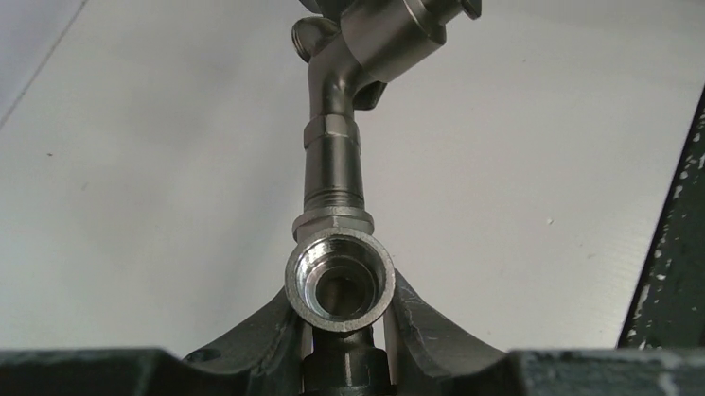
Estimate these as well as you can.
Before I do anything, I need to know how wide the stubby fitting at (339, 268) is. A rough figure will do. Just about 0.03 m.
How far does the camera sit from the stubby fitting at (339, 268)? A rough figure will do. Close to 0.12 m.
